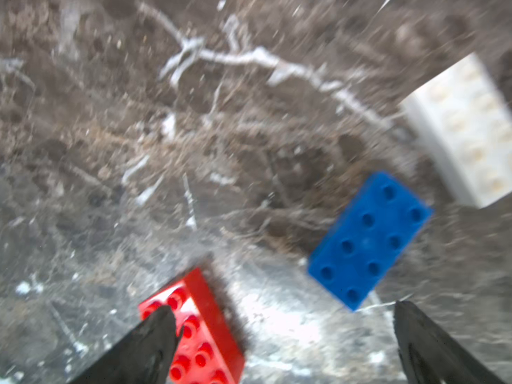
Q1. If we moved the white brick located at x=472, y=131 instead of the camera, which way sideways would it need to go to be horizontally centred in the photo?
A1. left

Q2. Which way must the blue long brick located at x=369, y=241 move to reach the white brick located at x=472, y=131, left or right?
A2. right

Q3. Which way along the image's horizontal axis does the blue long brick located at x=369, y=241 need to go to meet the red brick located at x=201, y=337? Reply with left or right.
A3. left

Q4. Gripper should close in on the red brick located at x=201, y=337. Down or up in the image?
A4. down

Q5. Looking at the picture, is the white brick located at x=472, y=131 down or up from the blue long brick located at x=369, y=241? Just say which.
A5. up

